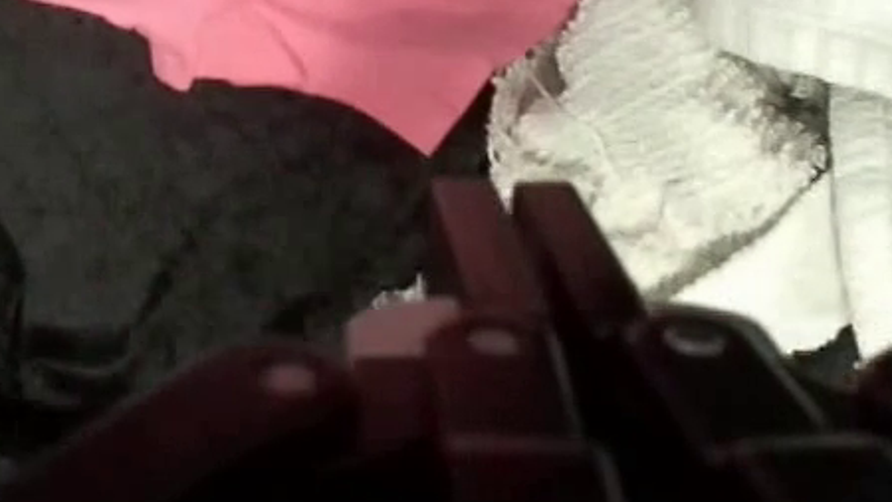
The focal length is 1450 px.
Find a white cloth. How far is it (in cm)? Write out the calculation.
Pixel: (631, 114)
Endpoints: (553, 40), (778, 216)
Apparent span = √((778 - 553)² + (216 - 40)²) = 286 px
True span ≈ 7.8 cm
Depth = focal length × true span / apparent span = 1450 × 7.8 / 286 = 39.5 cm
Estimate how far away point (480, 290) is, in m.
0.14
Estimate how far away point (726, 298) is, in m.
0.41
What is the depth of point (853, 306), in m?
0.40
